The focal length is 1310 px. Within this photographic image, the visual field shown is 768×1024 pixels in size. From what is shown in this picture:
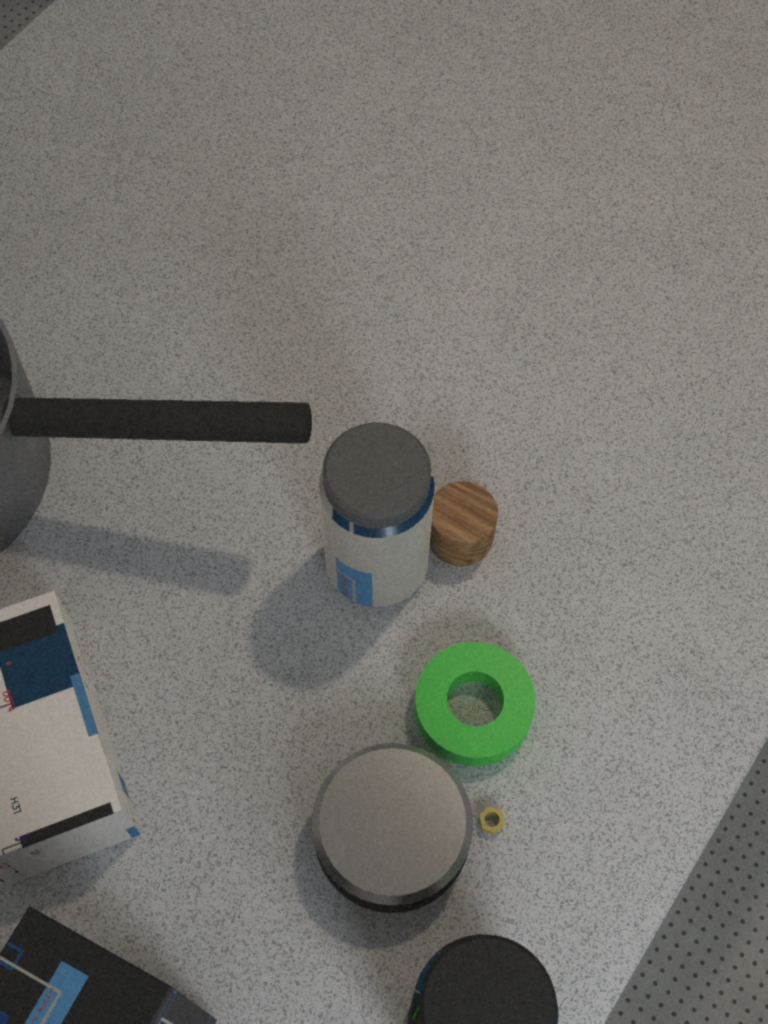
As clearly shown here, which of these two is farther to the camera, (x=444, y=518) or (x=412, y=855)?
(x=444, y=518)

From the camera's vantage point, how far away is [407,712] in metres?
0.748

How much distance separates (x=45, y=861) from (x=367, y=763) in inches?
6.98

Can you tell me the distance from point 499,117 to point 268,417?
0.368 meters

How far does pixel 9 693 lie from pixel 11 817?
0.215 ft

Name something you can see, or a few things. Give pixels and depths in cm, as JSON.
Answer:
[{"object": "can", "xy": [392, 827], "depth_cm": 68.5}]

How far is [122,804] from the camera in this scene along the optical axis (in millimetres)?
676

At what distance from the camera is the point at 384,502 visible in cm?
66.8

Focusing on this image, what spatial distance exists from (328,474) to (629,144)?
404mm

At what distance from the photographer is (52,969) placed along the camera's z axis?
53.0 cm

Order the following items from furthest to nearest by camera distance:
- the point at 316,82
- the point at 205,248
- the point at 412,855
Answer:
the point at 316,82 > the point at 205,248 > the point at 412,855

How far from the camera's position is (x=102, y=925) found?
0.697 meters

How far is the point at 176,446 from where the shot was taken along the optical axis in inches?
32.34

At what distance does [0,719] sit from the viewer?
68.2cm

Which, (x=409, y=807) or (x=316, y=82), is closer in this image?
(x=409, y=807)

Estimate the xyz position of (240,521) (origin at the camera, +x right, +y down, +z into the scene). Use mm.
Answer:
(-88, 6, 799)

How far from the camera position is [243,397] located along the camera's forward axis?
83.7 centimetres

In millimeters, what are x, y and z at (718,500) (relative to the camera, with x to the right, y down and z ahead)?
(206, -7, 807)
